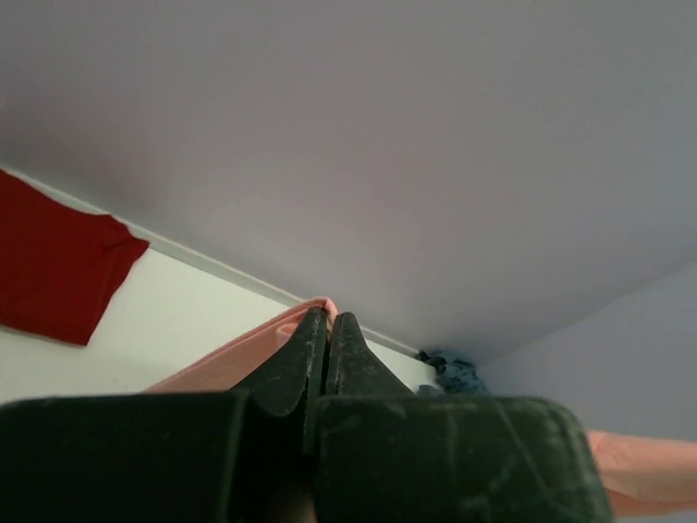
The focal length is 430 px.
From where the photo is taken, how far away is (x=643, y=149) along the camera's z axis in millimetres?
652

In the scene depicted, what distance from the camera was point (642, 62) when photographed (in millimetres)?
547

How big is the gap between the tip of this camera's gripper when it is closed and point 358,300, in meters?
0.788

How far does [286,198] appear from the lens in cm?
70.9

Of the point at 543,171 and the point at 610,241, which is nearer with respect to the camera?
the point at 543,171

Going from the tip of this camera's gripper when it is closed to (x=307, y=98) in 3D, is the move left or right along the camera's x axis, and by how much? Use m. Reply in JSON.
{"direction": "left", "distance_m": 0.054}

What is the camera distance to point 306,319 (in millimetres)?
126

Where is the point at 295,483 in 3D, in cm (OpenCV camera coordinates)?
(-0.8, 3.1, 6.2)

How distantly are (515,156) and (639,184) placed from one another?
0.772 ft

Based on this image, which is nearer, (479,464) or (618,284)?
(479,464)

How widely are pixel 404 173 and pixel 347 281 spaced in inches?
11.26

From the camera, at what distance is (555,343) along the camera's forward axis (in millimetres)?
1041

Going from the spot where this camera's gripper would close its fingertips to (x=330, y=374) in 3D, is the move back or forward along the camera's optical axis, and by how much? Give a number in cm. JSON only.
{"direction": "back", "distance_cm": 6.1}

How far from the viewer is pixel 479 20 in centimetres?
50.1

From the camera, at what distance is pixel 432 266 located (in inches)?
33.75

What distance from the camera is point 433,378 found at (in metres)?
1.077

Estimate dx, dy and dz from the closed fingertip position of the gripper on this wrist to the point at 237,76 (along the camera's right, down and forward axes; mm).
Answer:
(-142, -264, 400)

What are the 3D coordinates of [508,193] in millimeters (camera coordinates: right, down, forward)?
(263, -125, 714)

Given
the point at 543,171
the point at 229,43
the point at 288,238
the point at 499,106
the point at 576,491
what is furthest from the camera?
the point at 288,238

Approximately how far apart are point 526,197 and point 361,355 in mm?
705

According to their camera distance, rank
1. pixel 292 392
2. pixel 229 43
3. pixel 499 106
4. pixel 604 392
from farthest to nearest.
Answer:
pixel 604 392 > pixel 499 106 > pixel 229 43 > pixel 292 392

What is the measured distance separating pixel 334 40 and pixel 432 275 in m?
0.499

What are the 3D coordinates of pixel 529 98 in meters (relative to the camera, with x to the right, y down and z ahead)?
(0.245, -0.233, 0.582)

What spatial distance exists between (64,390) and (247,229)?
14.36 inches

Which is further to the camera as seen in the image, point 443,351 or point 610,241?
point 443,351

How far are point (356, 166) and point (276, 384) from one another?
0.611 m

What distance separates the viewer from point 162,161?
646 millimetres
